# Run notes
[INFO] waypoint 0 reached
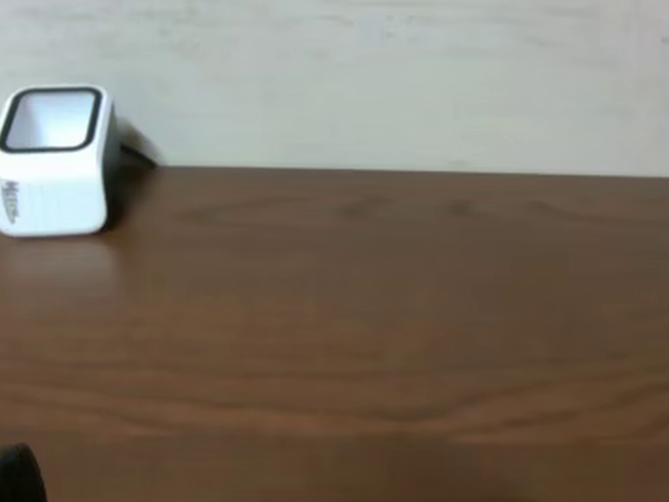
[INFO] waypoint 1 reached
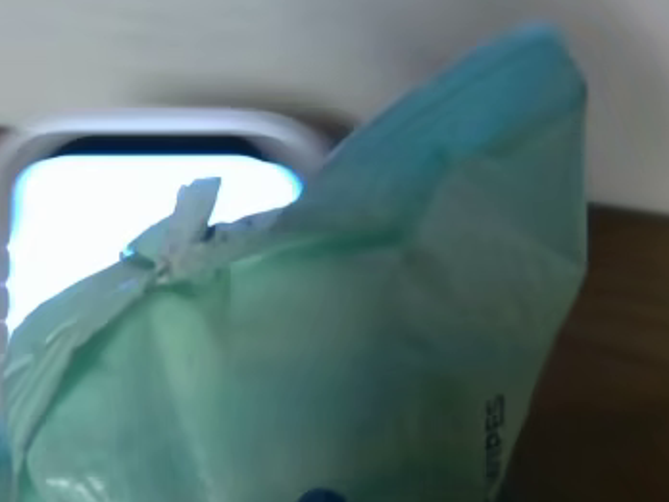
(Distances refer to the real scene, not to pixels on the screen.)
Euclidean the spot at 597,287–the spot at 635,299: 0.015 metres.
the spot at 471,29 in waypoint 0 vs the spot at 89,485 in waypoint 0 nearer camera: The spot at 89,485 in waypoint 0.
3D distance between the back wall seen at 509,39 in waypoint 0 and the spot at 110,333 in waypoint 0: 0.415 metres.
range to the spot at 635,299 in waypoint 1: 0.232 metres.
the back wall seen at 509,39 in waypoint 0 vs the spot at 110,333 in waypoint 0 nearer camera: The spot at 110,333 in waypoint 0.
